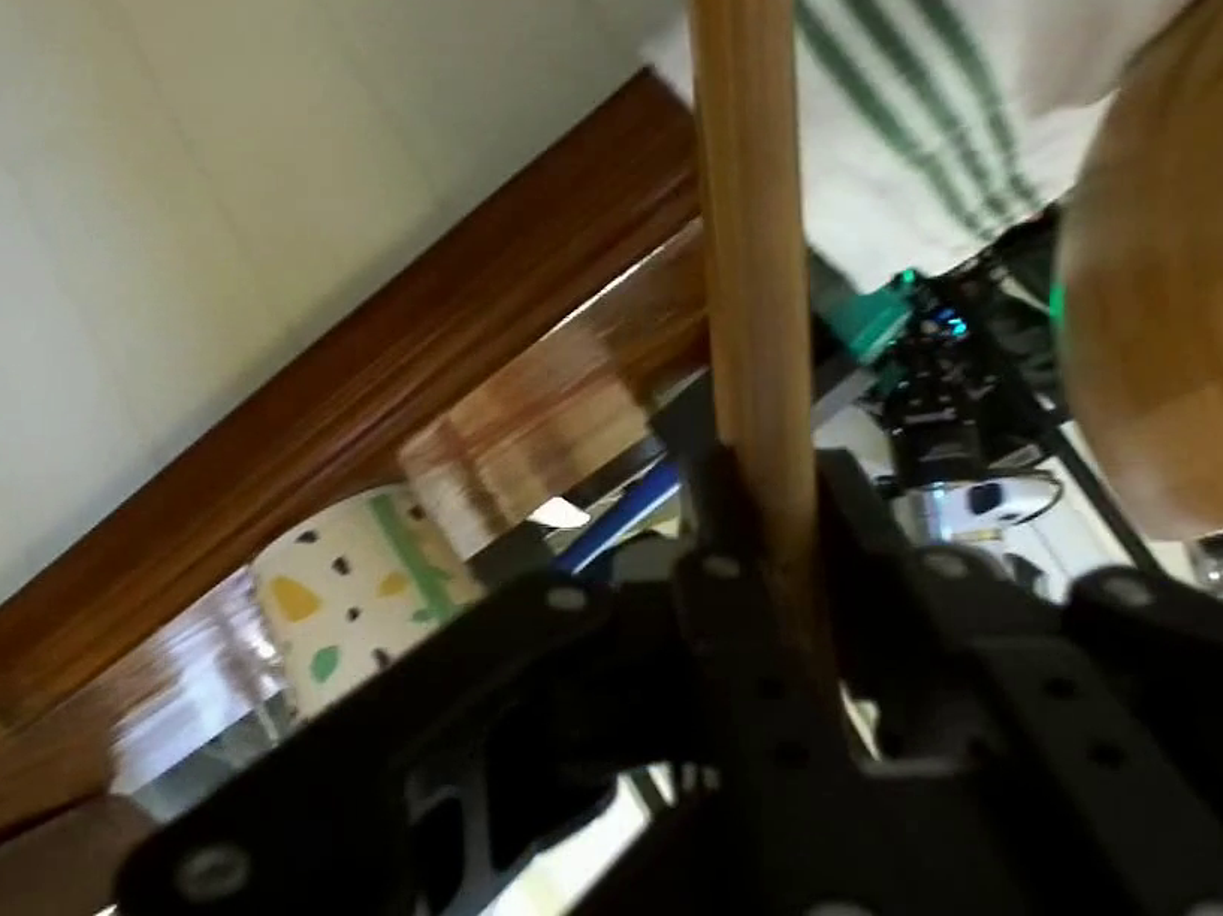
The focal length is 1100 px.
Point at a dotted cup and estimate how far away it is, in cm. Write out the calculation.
Position in the image: (347, 588)
Opposite edges: (274, 644), (437, 528)
Size in pixels = sqrt((437 - 274)**2 + (644 - 528)**2) = 200 px
Actual size ~ 6.1 cm
Depth = focal length * actual size / size in pixels = 1100 * 6.1 / 200 = 33.5 cm
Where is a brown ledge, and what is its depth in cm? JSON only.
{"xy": [331, 407], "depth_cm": 31.4}
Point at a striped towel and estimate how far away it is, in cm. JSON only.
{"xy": [930, 66], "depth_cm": 26.7}
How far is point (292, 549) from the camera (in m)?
0.338
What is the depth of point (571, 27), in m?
0.394
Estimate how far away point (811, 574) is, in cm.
15.5
